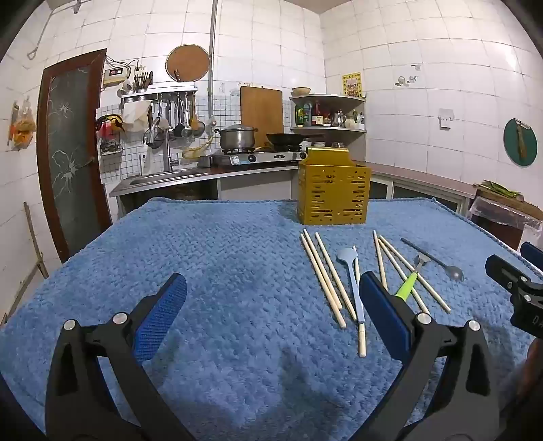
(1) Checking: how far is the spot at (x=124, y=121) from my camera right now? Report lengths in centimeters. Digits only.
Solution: 102.9
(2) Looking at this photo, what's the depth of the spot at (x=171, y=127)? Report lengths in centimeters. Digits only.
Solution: 130.1
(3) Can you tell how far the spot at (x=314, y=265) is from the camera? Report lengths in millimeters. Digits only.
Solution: 296
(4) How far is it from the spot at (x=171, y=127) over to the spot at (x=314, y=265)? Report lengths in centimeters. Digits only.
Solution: 146.3
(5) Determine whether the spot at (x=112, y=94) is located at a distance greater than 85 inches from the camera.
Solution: no
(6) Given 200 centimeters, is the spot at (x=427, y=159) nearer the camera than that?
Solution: yes
